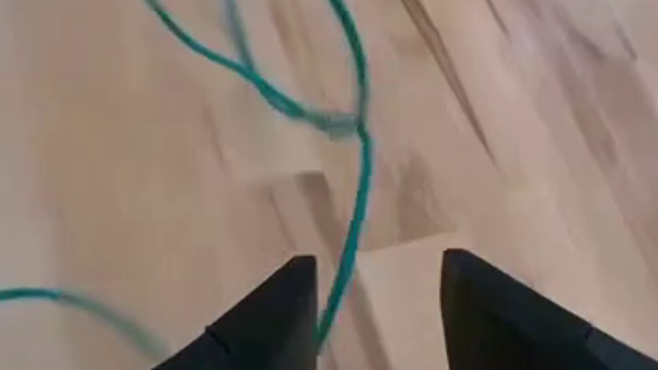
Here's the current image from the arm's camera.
how far is the spot at column 359, row 103 from the spot at column 27, row 329 in real life
[A] 7cm [B] 3cm [C] 13cm

C

how far is the spot at column 352, row 329 from the spot at column 103, row 157 in real life
[A] 9cm [B] 19cm

A

how far is the spot at column 262, row 83 from the spot at column 479, row 288 in real life
[A] 7cm [B] 14cm [C] 10cm [D] 4cm

B

What's the distance to the spot at column 103, row 157 from the camera position?
[A] 19cm [B] 36cm

A

Let me know the depth of the spot at column 479, row 288.
[A] 5cm [B] 9cm [C] 29cm [D] 16cm

B

For this image, determine the depth of the spot at column 359, row 103.
[A] 11cm [B] 22cm [C] 5cm

B

The spot at column 642, row 264 is how far from the camera?
[A] 6cm [B] 24cm [C] 12cm [D] 3cm

B

